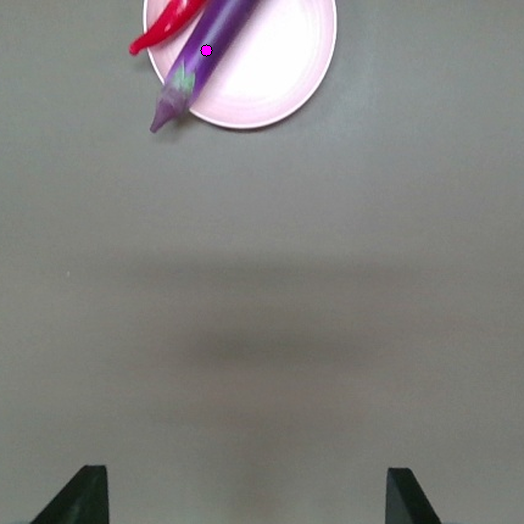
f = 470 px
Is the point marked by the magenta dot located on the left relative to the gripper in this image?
Yes.
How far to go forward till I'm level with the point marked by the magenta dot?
32.0cm.
